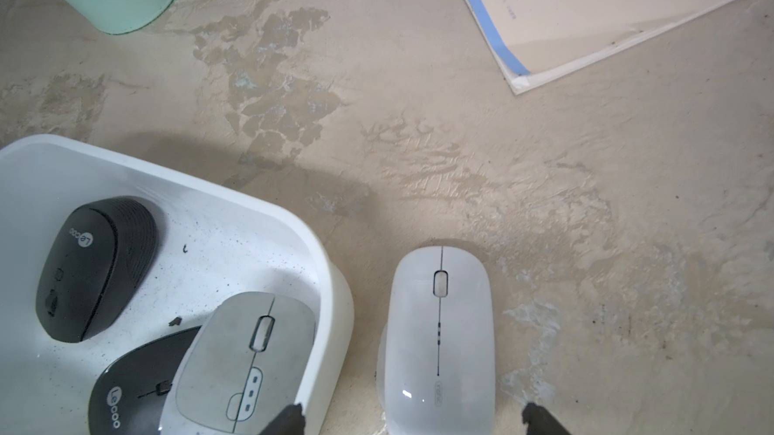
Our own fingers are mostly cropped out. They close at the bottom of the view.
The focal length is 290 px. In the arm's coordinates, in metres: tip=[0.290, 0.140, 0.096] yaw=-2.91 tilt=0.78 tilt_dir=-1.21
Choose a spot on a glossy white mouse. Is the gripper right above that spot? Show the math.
Glossy white mouse: pixel (438, 344)
Spot straight below the gripper: (429, 403)
Gap right in the picture ≈ 0.004 m
Gap up in the picture ≈ 0.027 m
Picture right, in the arm's axes = (cos(yaw), sin(yaw)) = (cos(-2.91), sin(-2.91)) = (-0.973, -0.230)
Picture up, in the arm's axes = (-sin(yaw), cos(yaw)) = (0.230, -0.973)
Move = gap right · picture right + gap up · picture up = 0.004 · (-0.973, -0.230) + 0.027 · (0.230, -0.973) = (0.002, -0.027) m
Target = tip + move = (0.290, 0.140) + (0.002, -0.027) = (0.292, 0.113) m
Distance to move = √(0.002² + (-0.027)²) = 0.027 m
Lined up (within 0.02 m)? 0.027 ≥ 0.02, so no
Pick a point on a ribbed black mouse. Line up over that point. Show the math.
Ribbed black mouse: pixel (95, 266)
Spot straight below the gripper: (429, 403)
Gap right in the picture ≈ -0.216 m
Gap up in the picture ≈ 0.070 m
Picture right, in the arm's axes = (cos(yaw), sin(yaw)) = (cos(-2.91), sin(-2.91)) = (-0.973, -0.230)
Picture up, in the arm's axes = (-sin(yaw), cos(yaw)) = (0.230, -0.973)
Move = gap right · picture right + gap up · picture up = -0.216 · (-0.973, -0.230) + 0.070 · (0.230, -0.973) = (0.226, -0.018) m
Target = tip + move = (0.290, 0.140) + (0.226, -0.018) = (0.516, 0.122) m
Distance to move = √(0.226² + (-0.018)²) = 0.227 m
Lined up before the move (within 0.02 m)? 0.227 ≥ 0.02, so no
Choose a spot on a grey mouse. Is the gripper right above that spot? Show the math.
Grey mouse: pixel (245, 357)
Spot straight below the gripper: (429, 403)
Gap right in the picture ≈ -0.095 m
Gap up in the picture ≈ 0.019 m
Picture right, in the arm's axes = (cos(yaw), sin(yaw)) = (cos(-2.91), sin(-2.91)) = (-0.973, -0.230)
Picture up, in the arm's axes = (-sin(yaw), cos(yaw)) = (0.230, -0.973)
Move = gap right · picture right + gap up · picture up = -0.095 · (-0.973, -0.230) + 0.019 · (0.230, -0.973) = (0.097, 0.003) m
Target = tip + move = (0.290, 0.140) + (0.097, 0.003) = (0.387, 0.143) m
Distance to move = √(0.097² + 0.003²) = 0.097 m
Lined up (within 0.02 m)? 0.097 ≥ 0.02, so no
